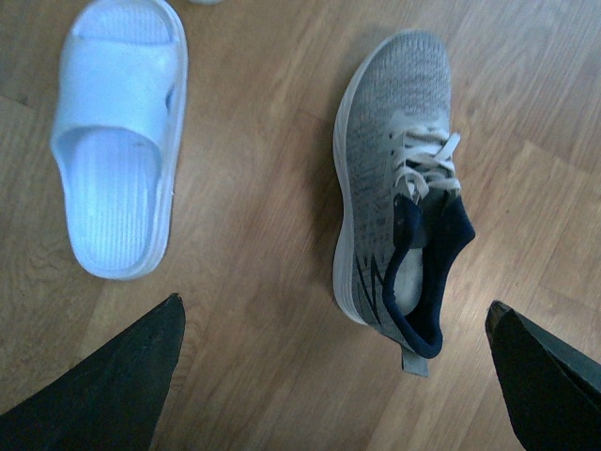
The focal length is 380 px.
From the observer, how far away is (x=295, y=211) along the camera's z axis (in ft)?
1.174

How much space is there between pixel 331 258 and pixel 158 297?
16.8cm

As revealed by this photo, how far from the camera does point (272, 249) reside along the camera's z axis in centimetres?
36.0

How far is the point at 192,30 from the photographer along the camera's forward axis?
0.326 meters

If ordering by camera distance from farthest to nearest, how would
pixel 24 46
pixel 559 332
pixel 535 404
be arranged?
1. pixel 559 332
2. pixel 24 46
3. pixel 535 404

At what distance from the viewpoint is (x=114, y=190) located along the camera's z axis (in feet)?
1.051

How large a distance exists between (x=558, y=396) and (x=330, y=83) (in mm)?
321

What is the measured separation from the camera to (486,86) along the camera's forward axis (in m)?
0.362

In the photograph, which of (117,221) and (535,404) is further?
(117,221)

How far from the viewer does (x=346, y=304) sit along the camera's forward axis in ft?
1.137

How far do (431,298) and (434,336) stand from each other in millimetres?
33

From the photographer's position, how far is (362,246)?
0.300 meters

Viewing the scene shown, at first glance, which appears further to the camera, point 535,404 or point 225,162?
point 225,162

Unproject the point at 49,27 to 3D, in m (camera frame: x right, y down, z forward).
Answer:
(-0.210, -0.170, 0.310)

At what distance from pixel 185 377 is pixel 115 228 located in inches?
6.21

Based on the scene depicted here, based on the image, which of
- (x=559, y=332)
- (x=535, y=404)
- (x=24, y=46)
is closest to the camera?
(x=535, y=404)

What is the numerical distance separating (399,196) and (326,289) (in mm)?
146

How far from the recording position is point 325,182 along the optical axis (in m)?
0.357

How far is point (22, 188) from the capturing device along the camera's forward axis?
32.3 cm

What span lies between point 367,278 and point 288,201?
0.361 feet

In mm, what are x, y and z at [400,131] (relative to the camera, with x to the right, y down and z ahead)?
(74, -74, 277)

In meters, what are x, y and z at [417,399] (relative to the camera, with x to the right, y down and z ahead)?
(0.126, 0.181, 0.400)
